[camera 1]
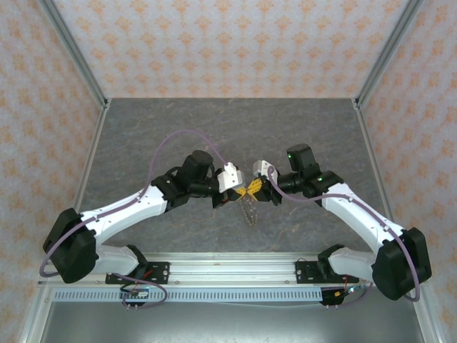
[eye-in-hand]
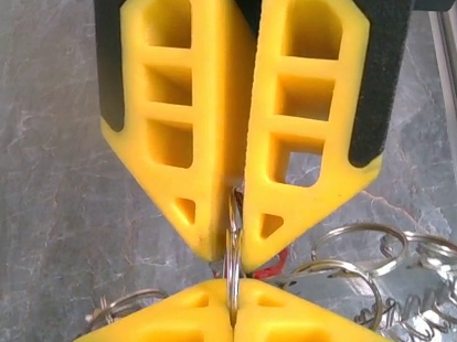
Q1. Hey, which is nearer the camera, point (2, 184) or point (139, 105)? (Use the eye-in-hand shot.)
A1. point (139, 105)

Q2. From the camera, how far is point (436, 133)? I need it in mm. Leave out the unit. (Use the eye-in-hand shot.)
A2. 329

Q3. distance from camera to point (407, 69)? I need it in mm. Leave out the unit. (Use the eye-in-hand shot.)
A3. 362

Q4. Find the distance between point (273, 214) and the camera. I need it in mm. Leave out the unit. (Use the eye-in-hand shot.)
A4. 87

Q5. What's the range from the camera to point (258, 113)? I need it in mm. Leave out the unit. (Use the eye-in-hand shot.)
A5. 82

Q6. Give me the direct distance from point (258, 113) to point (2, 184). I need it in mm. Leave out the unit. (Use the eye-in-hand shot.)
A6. 290

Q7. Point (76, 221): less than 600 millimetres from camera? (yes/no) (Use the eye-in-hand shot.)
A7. yes

